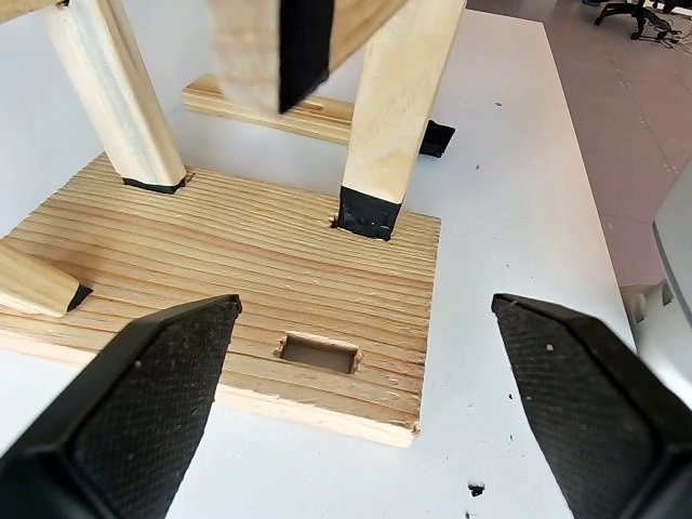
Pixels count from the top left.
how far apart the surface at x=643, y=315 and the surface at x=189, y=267 roughly 11.0 inches
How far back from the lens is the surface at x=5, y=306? roughly 6.2 inches
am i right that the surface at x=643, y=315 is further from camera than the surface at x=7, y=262 yes
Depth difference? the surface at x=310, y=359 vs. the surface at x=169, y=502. roughly 3.8 inches
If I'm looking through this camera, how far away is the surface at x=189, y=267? roughly 7.2 inches
